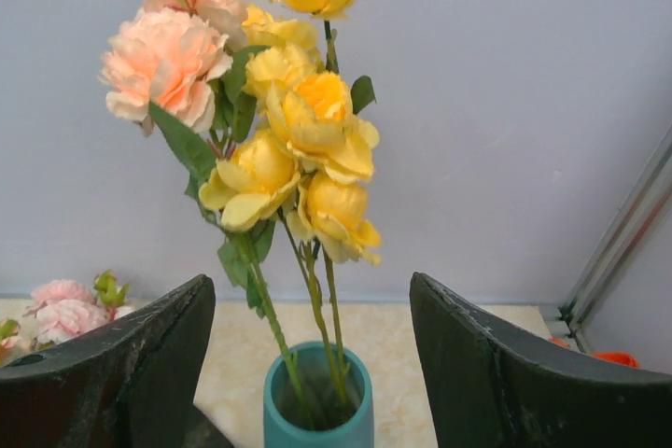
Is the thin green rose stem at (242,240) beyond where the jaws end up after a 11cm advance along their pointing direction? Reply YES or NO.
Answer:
NO.
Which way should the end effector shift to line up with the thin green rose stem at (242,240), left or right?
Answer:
Left.
